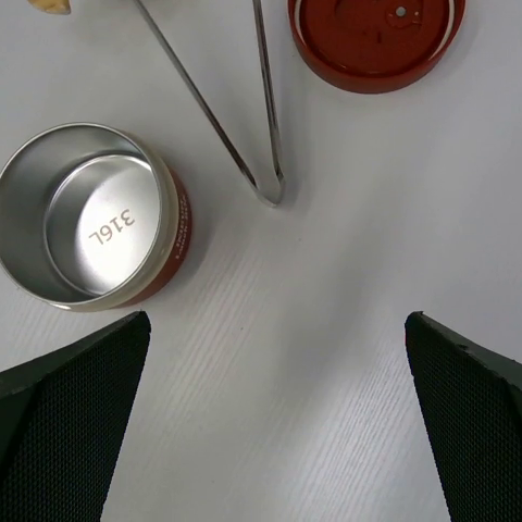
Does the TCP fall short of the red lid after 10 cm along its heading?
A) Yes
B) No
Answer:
A
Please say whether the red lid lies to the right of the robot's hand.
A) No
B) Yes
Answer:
B
